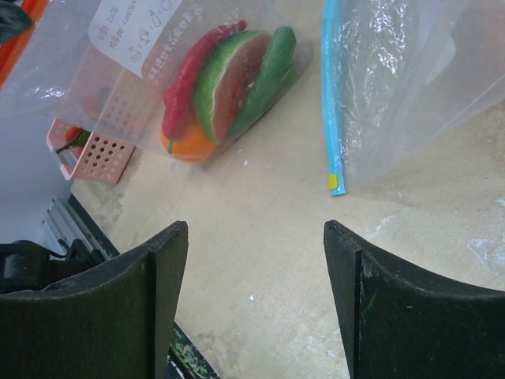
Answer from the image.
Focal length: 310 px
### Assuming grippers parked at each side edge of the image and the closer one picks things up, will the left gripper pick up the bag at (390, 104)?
No

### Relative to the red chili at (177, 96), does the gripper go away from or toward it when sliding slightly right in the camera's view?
Away from

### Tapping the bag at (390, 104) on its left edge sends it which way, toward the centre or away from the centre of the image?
Away from the centre

